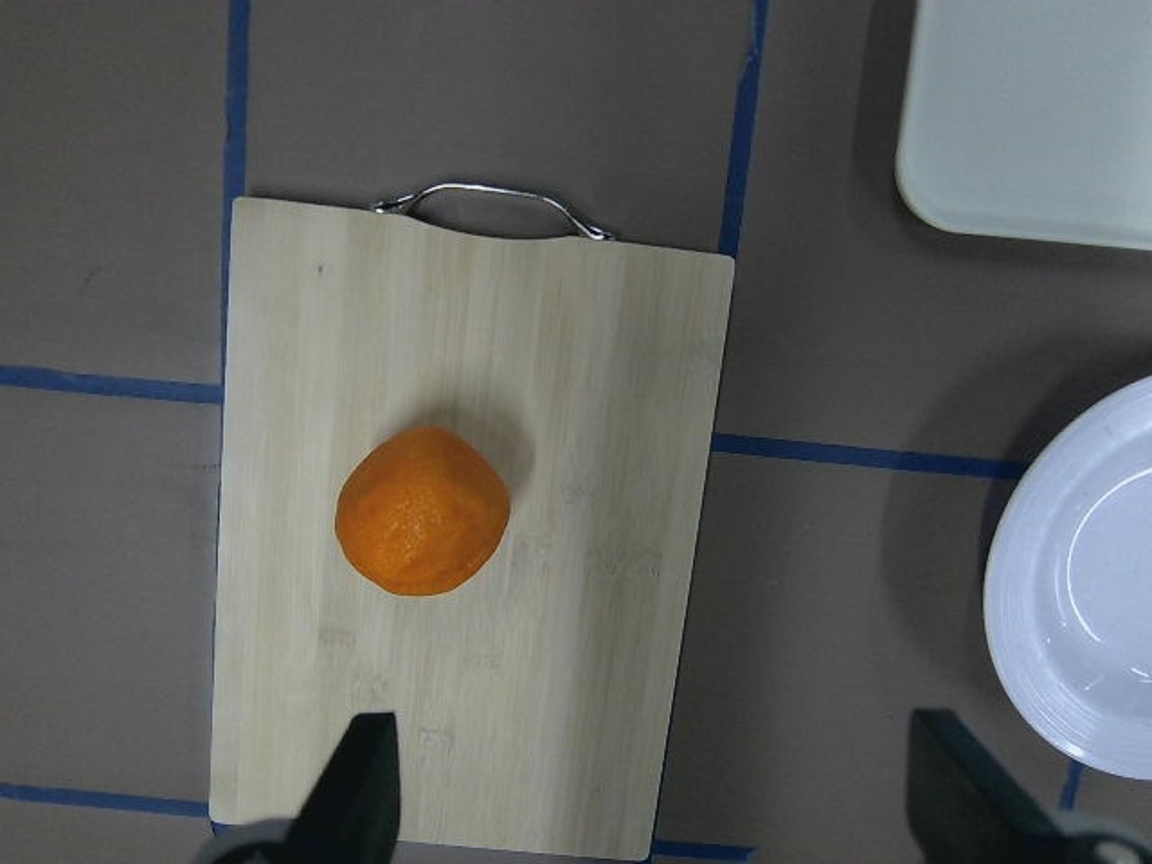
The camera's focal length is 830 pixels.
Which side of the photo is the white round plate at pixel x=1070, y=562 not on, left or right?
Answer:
left
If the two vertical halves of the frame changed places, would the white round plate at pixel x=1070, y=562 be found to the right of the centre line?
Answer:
no
